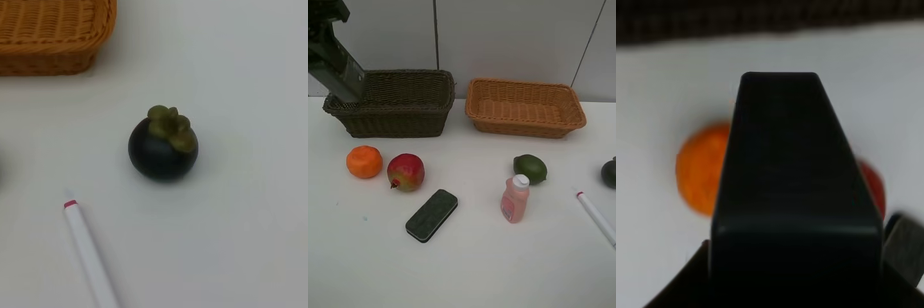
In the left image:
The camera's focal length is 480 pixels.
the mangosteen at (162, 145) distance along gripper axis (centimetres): 27
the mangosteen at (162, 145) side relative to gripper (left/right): right
